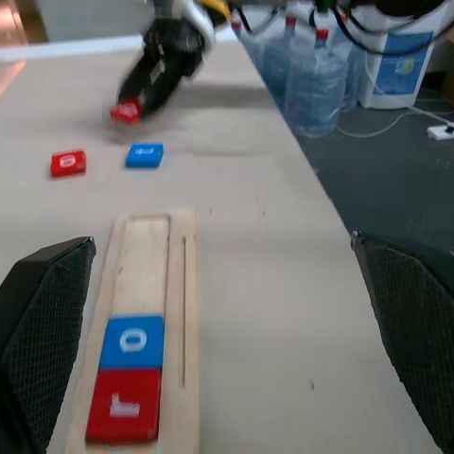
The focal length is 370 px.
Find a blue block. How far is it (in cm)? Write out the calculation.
Location: (132, 344)
Opposite edges: (103, 342), (163, 341)
Span in the image = √((163 - 103)² + (342 - 341)²) = 60 px
Physical span ≈ 3.0 cm
Distance = focal length · physical span / span in the image = 370 · 3.0 / 60 = 18.5 cm
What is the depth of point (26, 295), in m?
0.07
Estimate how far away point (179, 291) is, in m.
0.21
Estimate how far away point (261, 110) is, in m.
0.37
